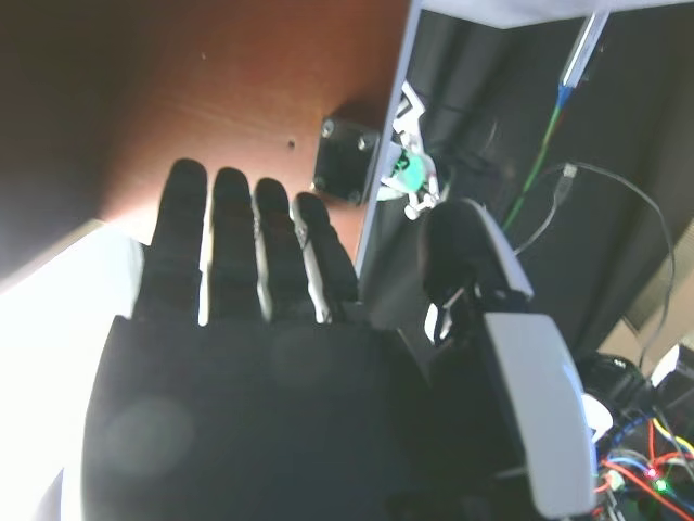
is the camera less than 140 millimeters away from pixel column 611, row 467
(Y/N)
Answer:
N
